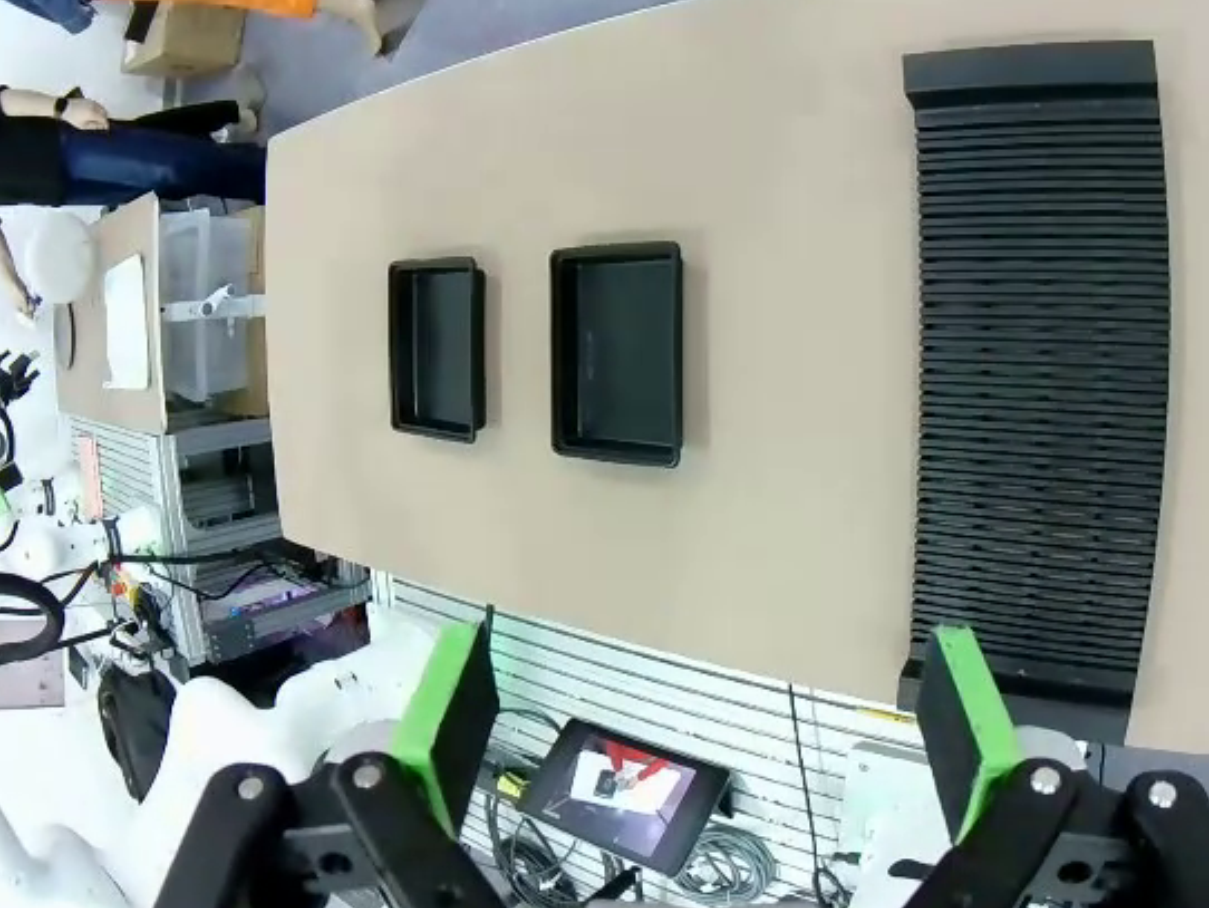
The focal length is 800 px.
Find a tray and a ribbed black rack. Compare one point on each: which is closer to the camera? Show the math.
Tray: at (614, 291), depth: about 71.6 cm
Ribbed black rack: at (1045, 295), depth: about 50.5 cm
Depths: 50.5 < 71.6
Closer: ribbed black rack
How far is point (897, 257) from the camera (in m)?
0.578
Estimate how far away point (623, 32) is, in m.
0.676
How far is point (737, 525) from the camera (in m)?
0.682
